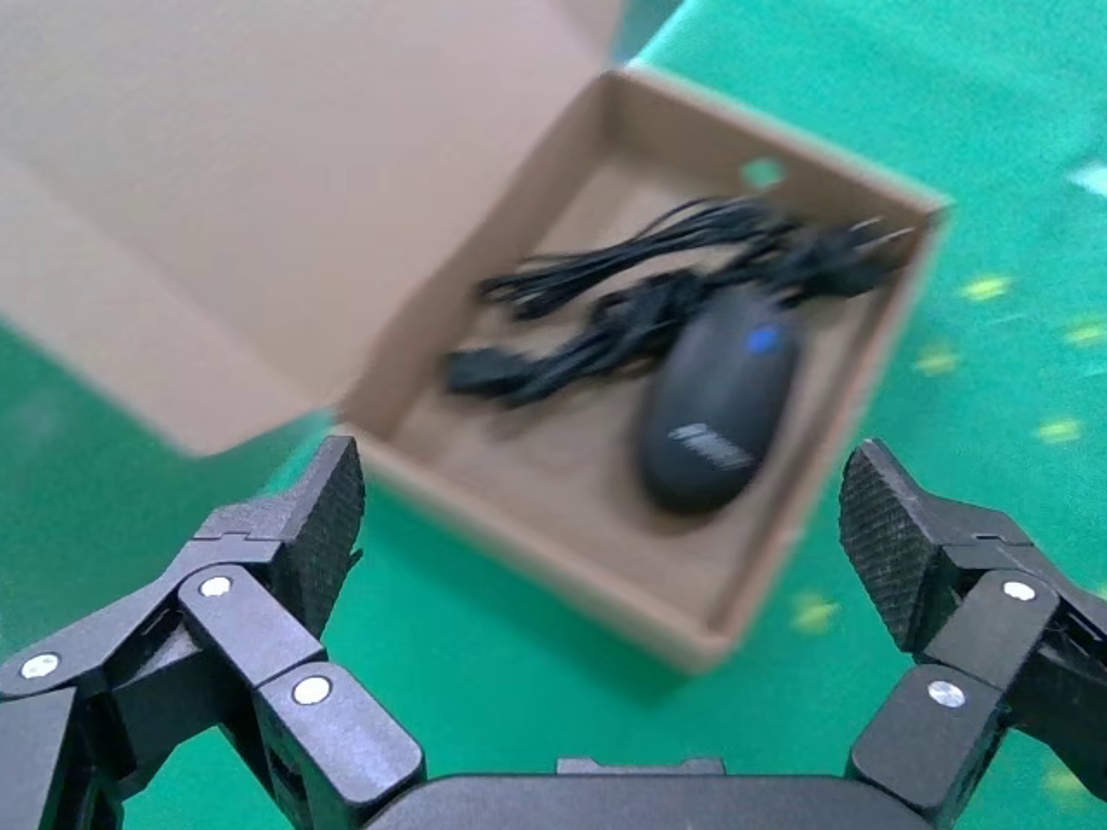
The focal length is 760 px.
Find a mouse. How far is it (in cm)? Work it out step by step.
Pixel: (710, 415)
Edge pixels: (673, 510), (761, 290)
Apparent span = √((761 − 673)² + (510 − 290)²) = 237 px
Actual span ≈ 9.9 cm
Distance = focal length × actual span / apparent span = 760 × 9.9 / 237 = 31.7 cm
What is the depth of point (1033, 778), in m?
0.282
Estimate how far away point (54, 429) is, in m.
0.365
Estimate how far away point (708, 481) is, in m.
0.309
